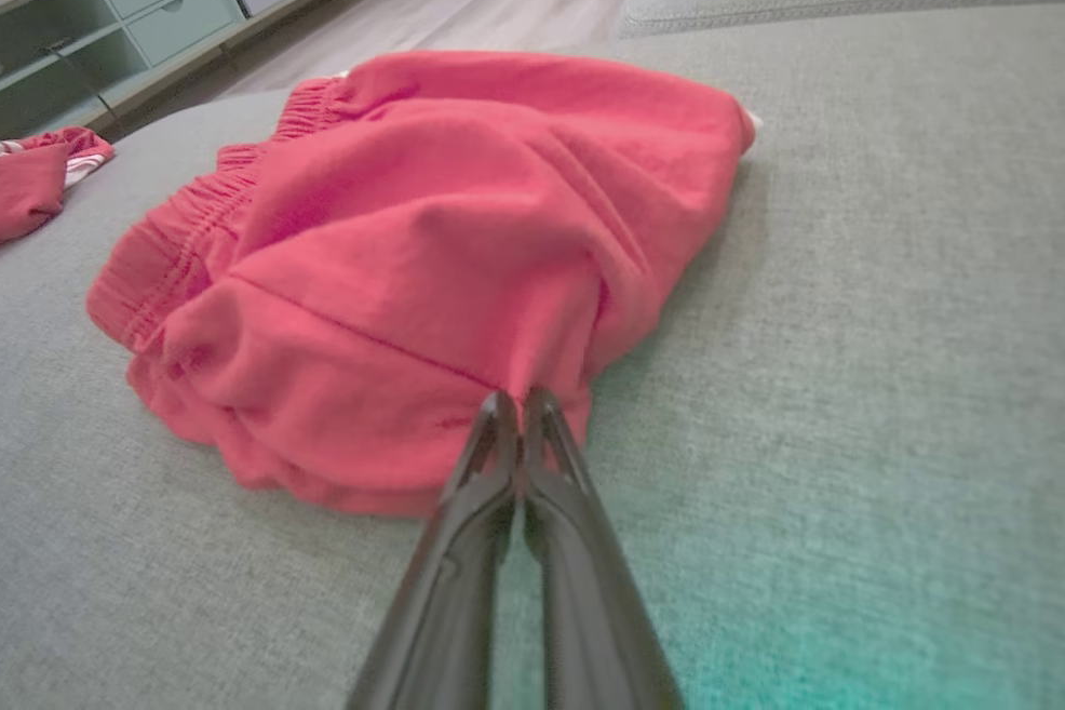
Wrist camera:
The spot occupied by the garment at (21,182) is where the red cloth at (423,254) needs to end up; what move in the camera's left/right, up/down and forward/back directions gets it there? Measure in centimeters. No need to be exact. Answer: left 29 centimetres, then up 9 centimetres, then forward 22 centimetres
Is the width of the red cloth at (423,254) shorter than 7 centimetres? Answer: no
